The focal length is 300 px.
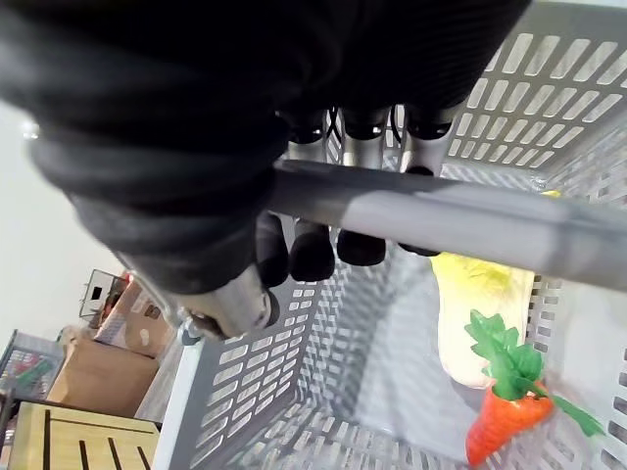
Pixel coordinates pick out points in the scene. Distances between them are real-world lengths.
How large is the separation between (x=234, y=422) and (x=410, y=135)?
0.781 feet

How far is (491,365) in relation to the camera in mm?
232

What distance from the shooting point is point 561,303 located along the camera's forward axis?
220 millimetres

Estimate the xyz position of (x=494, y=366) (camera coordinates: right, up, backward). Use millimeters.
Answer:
(147, -93, -229)

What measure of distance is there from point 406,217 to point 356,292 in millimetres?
286

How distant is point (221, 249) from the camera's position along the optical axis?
6.3 centimetres

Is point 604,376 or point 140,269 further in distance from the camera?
point 604,376

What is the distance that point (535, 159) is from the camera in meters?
0.27

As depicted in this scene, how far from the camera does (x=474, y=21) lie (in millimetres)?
56

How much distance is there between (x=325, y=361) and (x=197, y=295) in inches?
11.74

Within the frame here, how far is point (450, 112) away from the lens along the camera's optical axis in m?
0.09

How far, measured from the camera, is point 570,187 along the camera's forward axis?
25.0 centimetres

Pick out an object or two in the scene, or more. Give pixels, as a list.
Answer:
- pale vegetable [479,305]

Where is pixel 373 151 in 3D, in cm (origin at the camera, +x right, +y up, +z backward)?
(2.8, 3.9, -11.9)

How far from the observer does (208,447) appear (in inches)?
8.23

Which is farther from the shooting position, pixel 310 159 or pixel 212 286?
pixel 310 159

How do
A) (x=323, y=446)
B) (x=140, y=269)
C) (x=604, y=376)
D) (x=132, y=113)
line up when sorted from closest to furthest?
(x=132, y=113) < (x=140, y=269) < (x=604, y=376) < (x=323, y=446)

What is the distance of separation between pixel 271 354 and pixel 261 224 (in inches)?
7.06
